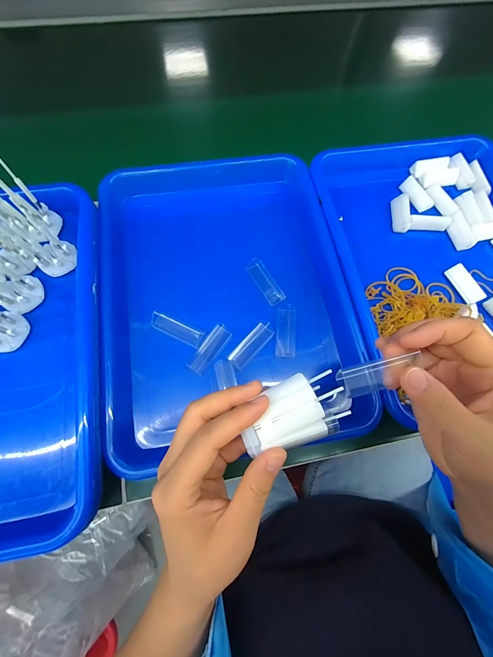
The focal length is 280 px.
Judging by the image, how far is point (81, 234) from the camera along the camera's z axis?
283 mm

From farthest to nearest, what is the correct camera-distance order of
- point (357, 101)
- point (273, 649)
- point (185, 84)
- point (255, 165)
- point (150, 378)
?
point (185, 84) → point (357, 101) → point (255, 165) → point (150, 378) → point (273, 649)

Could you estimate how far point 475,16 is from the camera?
1094 mm

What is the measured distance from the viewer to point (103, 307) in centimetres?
27.6

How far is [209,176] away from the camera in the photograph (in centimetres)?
33.9

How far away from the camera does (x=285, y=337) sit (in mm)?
295

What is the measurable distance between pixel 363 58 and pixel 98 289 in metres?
1.304

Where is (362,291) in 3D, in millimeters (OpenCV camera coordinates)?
(117, -37, 285)

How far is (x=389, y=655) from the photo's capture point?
0.169 meters

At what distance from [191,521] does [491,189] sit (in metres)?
0.471

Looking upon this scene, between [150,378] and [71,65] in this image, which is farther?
[71,65]

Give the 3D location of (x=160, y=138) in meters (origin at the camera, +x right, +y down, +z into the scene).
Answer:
(-0.476, -1.056, 1.566)

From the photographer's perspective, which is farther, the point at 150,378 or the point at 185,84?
the point at 185,84

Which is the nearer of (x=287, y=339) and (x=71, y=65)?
(x=287, y=339)

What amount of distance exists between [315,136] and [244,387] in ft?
4.782

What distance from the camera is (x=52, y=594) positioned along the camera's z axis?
53.8 cm

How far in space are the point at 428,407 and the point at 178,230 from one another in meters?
0.302

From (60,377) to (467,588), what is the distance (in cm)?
37.0

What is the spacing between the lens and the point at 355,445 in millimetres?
275

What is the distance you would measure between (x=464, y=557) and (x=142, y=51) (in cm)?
189.1

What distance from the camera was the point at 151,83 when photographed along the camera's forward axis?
1.399 meters

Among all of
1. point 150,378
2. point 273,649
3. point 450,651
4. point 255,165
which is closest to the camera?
point 450,651

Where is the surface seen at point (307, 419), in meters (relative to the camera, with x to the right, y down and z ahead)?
(0.040, 0.060, 0.186)
